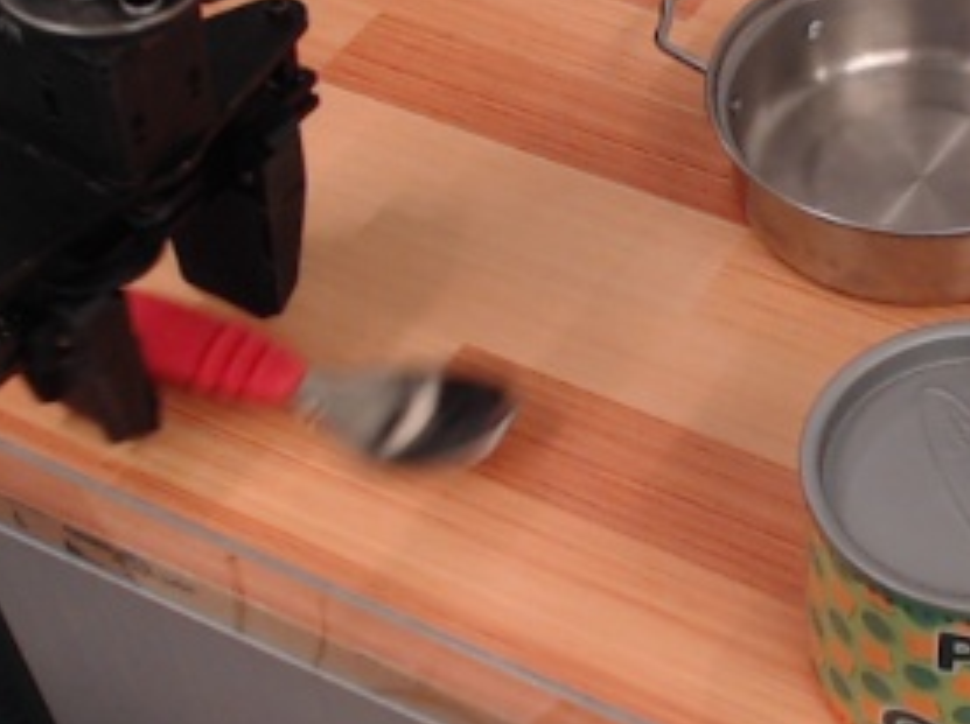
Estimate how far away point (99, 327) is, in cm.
41.9
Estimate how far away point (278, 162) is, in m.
0.46
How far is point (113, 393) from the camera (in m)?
0.43
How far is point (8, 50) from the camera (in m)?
0.40
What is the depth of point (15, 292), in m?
0.41
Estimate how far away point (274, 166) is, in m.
0.45
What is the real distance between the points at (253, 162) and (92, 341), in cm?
5.4
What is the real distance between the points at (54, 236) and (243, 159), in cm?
5.5
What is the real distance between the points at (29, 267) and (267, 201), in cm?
6.5
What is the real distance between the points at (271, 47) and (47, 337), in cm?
7.7
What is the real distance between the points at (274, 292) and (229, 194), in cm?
2.9
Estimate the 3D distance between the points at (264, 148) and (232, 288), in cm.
4.6
